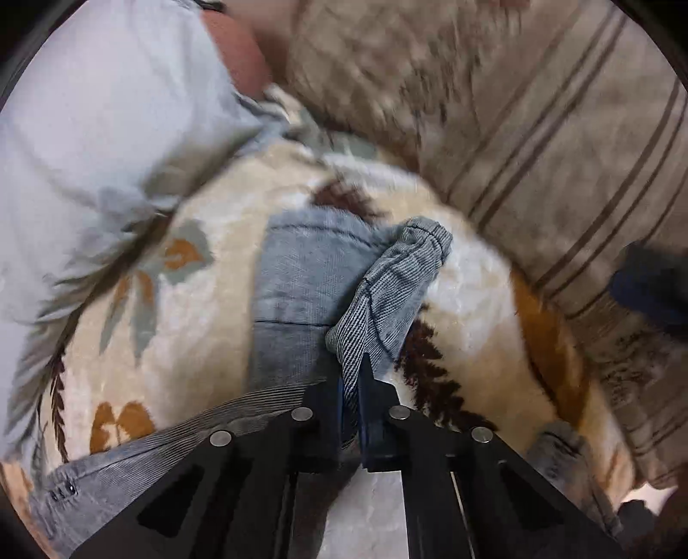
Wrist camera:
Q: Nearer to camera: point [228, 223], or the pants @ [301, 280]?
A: pants @ [301, 280]
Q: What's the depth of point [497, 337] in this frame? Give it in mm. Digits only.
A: 129
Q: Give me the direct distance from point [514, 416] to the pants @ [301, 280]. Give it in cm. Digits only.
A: 14.0
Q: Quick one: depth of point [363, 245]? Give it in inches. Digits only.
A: 6.0
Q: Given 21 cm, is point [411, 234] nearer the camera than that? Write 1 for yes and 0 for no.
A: 1
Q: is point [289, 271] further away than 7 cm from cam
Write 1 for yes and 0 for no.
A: 1
